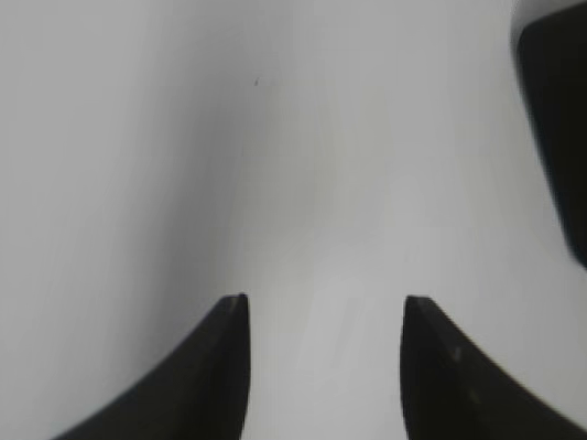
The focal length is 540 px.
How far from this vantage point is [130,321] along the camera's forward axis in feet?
0.970

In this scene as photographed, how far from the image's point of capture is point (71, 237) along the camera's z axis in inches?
11.49

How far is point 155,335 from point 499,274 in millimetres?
186

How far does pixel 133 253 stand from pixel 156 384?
8.58 inches

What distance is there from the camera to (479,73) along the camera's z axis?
28.1cm

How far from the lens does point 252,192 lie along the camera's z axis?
288 mm

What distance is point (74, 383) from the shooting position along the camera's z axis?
29.9 cm

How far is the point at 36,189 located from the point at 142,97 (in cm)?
7.3

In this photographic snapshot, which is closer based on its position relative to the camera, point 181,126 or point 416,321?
point 416,321

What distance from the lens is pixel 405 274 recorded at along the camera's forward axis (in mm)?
291

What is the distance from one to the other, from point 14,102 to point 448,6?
0.232m

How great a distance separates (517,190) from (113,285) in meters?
0.220

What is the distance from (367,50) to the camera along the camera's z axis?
281 mm

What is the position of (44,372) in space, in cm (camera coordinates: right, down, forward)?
(-13.1, 8.0, 29.9)

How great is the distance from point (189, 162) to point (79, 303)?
9.4cm

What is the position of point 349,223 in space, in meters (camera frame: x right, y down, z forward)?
(0.030, 0.002, 0.289)

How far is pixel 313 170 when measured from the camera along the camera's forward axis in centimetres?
28.7

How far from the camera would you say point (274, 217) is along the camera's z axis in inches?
11.38

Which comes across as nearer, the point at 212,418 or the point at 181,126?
the point at 212,418

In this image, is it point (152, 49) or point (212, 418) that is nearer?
point (212, 418)

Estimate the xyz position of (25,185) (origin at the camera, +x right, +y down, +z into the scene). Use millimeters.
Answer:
(-139, -18, 289)
